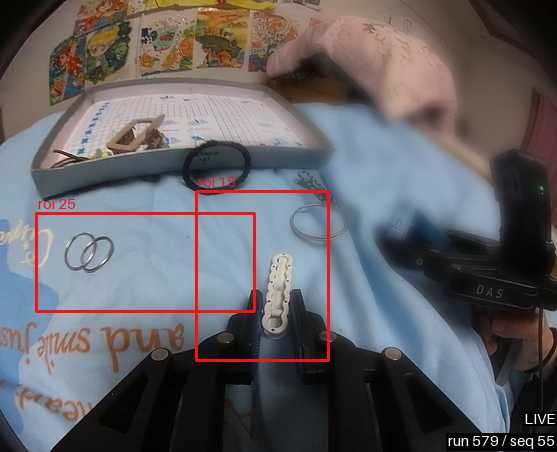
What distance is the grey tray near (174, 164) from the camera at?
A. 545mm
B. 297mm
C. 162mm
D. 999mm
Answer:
C
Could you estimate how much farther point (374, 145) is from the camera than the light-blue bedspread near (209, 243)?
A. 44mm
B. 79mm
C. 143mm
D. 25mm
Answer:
C
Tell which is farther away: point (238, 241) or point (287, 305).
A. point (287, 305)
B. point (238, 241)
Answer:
B
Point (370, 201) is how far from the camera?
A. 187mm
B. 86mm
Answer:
A
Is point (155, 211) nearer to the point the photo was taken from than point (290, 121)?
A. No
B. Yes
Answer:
B
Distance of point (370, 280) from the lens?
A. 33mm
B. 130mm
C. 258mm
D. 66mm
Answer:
B
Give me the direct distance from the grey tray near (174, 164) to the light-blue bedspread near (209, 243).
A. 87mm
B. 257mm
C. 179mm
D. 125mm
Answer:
A
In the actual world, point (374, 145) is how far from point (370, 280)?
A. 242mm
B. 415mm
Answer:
A
